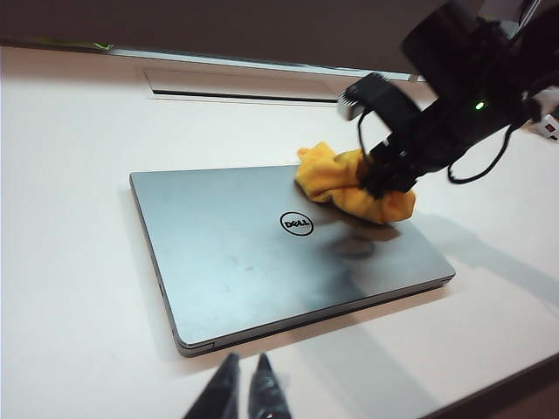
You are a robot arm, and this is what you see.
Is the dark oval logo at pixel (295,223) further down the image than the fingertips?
no
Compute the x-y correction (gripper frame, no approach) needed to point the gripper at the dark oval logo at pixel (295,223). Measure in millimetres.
16mm to the right; 153mm down
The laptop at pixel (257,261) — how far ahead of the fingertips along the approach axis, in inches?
about 10.0in
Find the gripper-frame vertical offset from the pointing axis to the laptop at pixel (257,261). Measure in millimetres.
155mm down
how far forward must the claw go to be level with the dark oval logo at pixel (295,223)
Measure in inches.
about 12.8in
